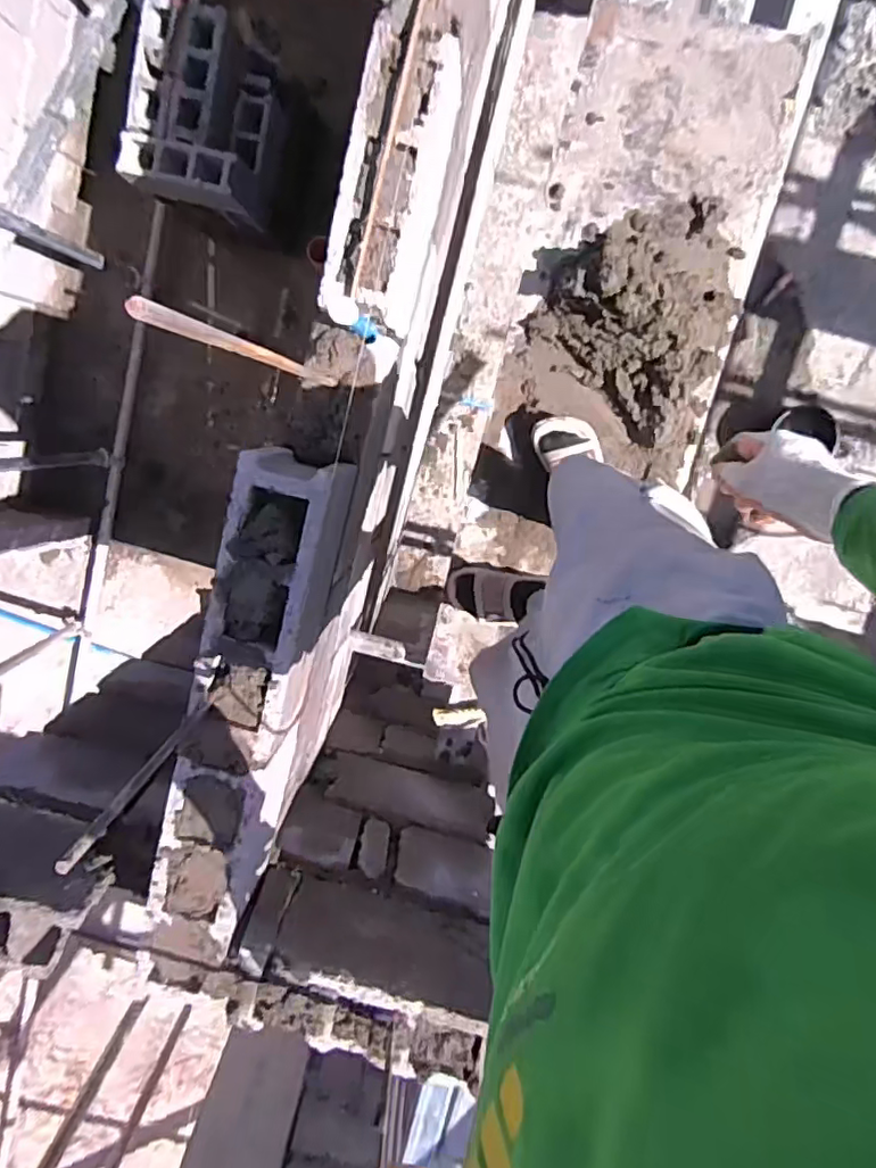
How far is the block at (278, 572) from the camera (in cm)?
92.1
